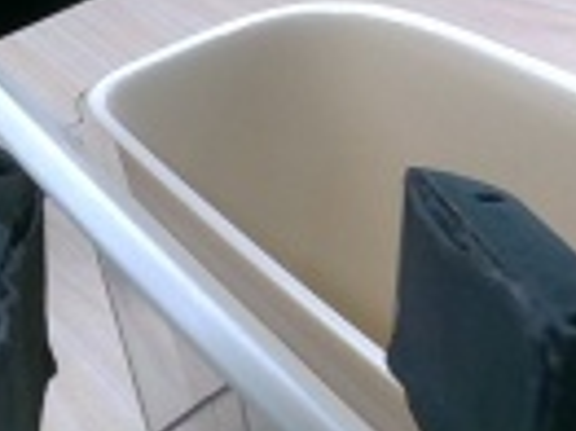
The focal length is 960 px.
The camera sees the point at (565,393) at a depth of 8 cm.
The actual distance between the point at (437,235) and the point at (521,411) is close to 2 cm.
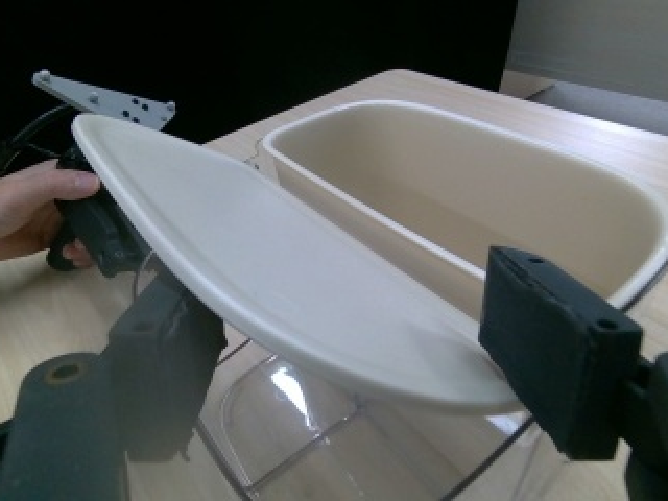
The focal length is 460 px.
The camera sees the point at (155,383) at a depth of 7 cm.
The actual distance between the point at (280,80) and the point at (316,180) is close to 93 cm.
